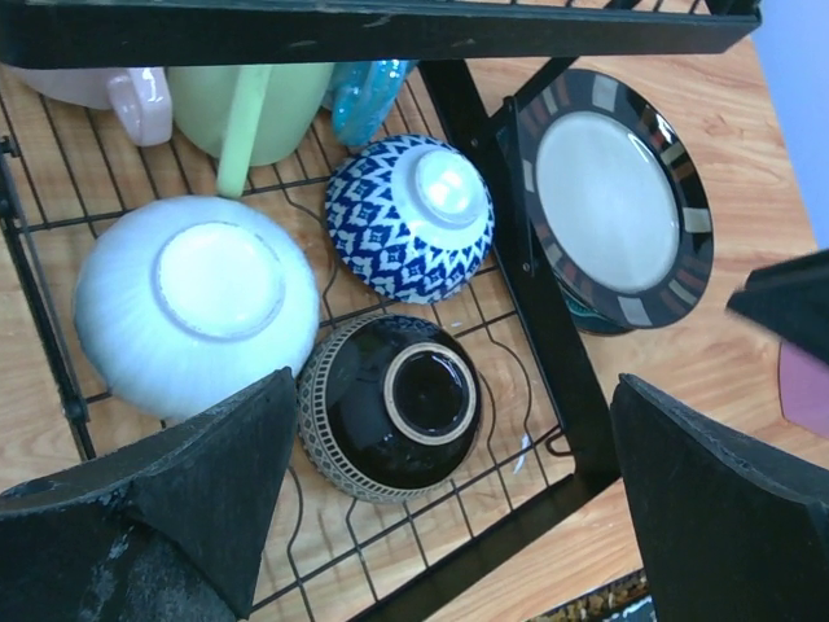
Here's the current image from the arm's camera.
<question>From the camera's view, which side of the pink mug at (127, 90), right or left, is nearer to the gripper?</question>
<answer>right</answer>
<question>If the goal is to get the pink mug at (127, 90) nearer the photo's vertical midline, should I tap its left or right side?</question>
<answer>left</answer>
